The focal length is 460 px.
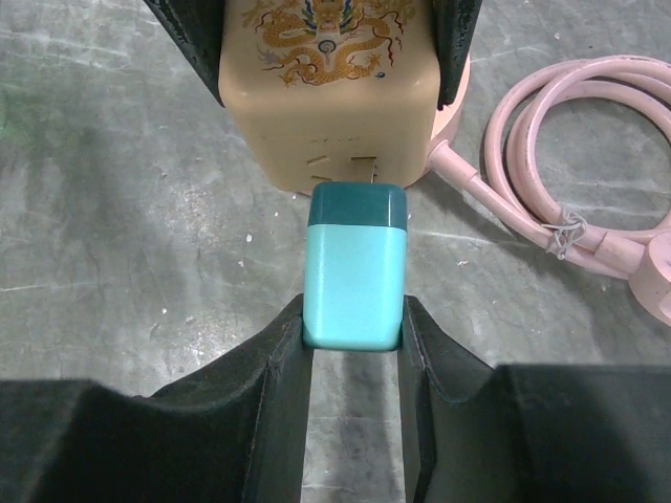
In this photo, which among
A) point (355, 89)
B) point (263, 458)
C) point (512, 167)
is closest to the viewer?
point (263, 458)

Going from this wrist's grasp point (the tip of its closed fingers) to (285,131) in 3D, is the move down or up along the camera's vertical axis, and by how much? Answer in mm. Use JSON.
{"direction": "up", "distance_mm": 50}

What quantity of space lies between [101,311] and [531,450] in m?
0.197

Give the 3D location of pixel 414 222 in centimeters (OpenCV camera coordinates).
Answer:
(3.4, -1.2, 19.1)

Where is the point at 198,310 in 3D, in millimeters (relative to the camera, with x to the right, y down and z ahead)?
(-55, 24, 190)

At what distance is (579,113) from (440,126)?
0.243 feet

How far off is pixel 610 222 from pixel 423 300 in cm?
8.7

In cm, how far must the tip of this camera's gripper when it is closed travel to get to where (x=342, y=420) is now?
5.1

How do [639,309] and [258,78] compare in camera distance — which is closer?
[258,78]

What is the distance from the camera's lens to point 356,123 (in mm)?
120

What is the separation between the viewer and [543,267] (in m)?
0.180

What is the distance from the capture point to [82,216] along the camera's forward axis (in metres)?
0.208

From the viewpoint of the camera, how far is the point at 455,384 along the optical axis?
0.075m

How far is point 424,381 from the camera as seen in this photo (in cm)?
7.7

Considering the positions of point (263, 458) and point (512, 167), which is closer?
point (263, 458)

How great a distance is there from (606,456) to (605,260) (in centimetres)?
15.4

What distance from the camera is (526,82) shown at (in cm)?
19.8

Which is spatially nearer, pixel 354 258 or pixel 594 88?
pixel 354 258

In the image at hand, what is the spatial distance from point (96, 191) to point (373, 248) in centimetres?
15.0

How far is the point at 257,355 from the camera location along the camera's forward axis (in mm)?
94

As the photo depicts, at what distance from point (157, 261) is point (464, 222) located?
130 mm

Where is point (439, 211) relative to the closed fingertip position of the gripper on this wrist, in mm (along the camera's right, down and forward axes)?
(37, -35, 42)

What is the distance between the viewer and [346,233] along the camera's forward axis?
119 mm

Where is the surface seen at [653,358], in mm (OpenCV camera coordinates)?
(124, 42, 165)

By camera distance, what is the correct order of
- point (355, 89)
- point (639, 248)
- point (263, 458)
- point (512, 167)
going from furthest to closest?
point (512, 167)
point (639, 248)
point (355, 89)
point (263, 458)

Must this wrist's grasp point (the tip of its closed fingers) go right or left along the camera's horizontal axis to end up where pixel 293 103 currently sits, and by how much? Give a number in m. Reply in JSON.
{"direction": "left", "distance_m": 0.019}

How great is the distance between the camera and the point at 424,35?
0.111m
